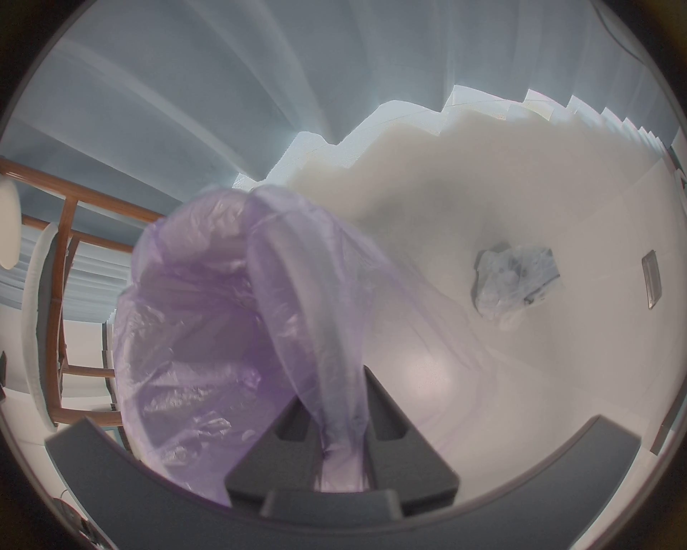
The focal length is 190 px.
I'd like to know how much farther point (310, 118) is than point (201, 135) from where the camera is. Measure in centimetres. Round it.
6 centimeters.
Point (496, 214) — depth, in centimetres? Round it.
24 centimeters.
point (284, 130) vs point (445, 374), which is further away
Point (284, 130).
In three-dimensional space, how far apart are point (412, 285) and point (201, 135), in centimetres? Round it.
43 centimeters.
